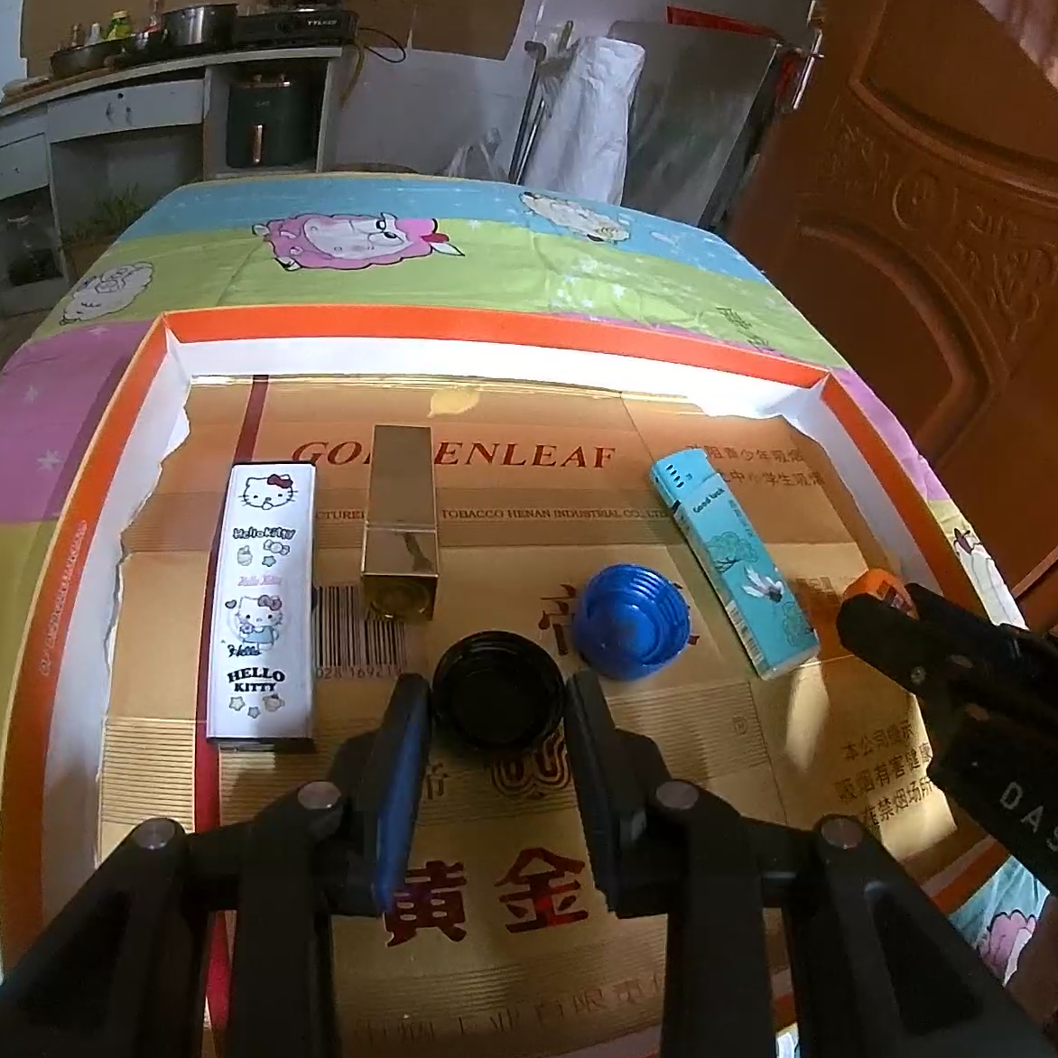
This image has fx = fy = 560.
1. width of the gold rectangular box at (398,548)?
17 mm.
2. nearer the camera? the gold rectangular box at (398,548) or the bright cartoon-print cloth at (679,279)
The gold rectangular box.
